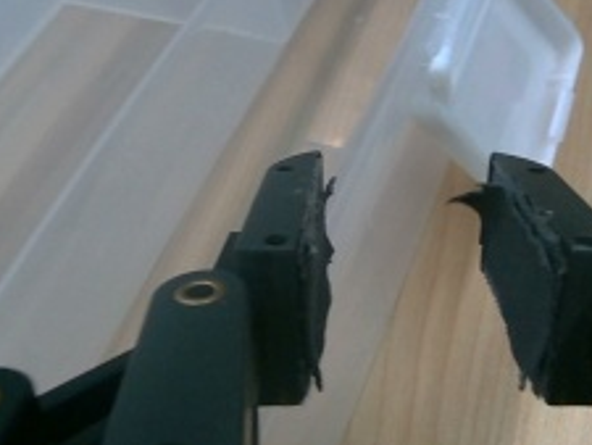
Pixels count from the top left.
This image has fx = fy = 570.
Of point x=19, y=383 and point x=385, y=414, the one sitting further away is point x=385, y=414.
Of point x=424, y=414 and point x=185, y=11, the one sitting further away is point x=185, y=11.
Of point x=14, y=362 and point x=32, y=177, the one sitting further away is point x=32, y=177.
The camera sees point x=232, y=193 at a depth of twenty-five centimetres.
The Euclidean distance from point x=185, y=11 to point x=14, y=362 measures twenty centimetres.
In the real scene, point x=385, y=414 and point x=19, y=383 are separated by fifteen centimetres, point to point.
